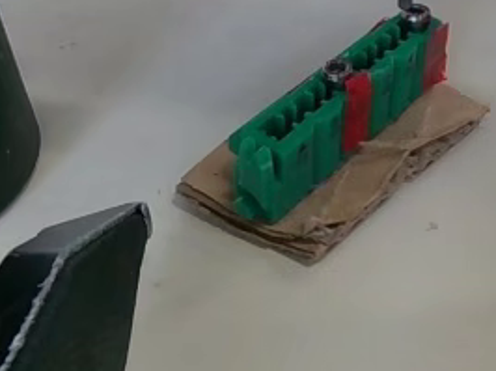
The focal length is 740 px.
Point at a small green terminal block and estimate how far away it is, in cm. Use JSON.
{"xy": [297, 142], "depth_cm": 11.0}
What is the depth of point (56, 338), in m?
0.075
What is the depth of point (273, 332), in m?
0.103
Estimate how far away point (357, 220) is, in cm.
11.7
